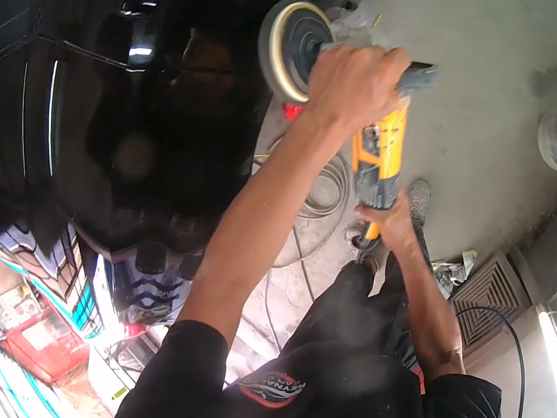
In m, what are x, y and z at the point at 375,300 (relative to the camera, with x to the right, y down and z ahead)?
(0.249, 0.237, 0.619)

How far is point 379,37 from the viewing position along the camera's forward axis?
28.1 centimetres

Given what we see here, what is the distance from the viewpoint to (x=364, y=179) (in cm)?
39.6

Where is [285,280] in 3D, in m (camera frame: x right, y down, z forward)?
(0.042, 0.463, 1.673)

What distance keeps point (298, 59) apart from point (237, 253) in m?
0.292

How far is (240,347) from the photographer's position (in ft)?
8.063

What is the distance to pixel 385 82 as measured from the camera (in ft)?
0.700

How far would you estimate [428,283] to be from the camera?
380 mm

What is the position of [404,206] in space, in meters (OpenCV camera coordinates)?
(0.219, -0.005, 0.420)

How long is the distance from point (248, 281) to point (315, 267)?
1296mm

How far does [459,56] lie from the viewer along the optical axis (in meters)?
0.773

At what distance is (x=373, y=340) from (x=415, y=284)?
18.2 cm

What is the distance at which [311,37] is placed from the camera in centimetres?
36.0

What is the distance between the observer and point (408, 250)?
0.407 metres

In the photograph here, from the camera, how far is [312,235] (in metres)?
1.442

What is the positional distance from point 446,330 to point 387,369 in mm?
209

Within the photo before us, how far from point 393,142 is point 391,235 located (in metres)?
0.160
